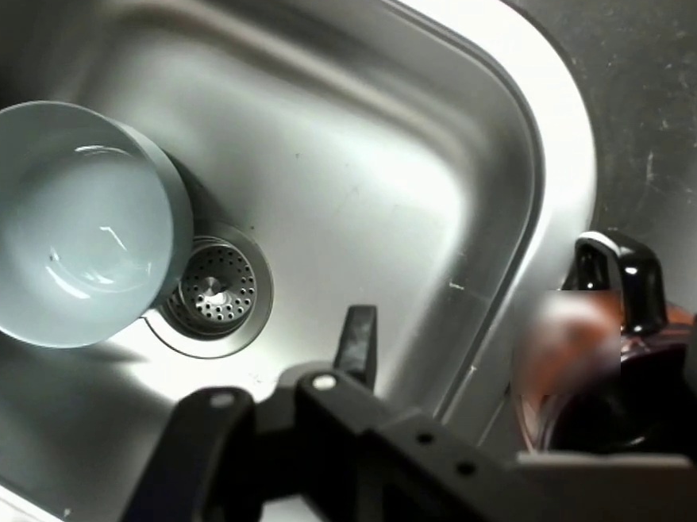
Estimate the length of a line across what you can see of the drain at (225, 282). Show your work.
Physical span ≈ 11.4 cm
Edges: (186, 354), (250, 240)
Span in the image = √((250 - 186)² + (354 - 240)²) = 131 px
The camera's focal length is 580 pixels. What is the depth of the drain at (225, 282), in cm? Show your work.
Distance = focal length · physical span / span in the image = 580 · 11.4 / 131 = 50.5 cm
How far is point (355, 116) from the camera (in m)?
0.45
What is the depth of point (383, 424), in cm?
9.6
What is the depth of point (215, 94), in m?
0.46
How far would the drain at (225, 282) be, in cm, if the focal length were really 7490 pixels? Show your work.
Distance = focal length · physical span / span in the image = 7490 · 11.4 / 131 = 651.8 cm
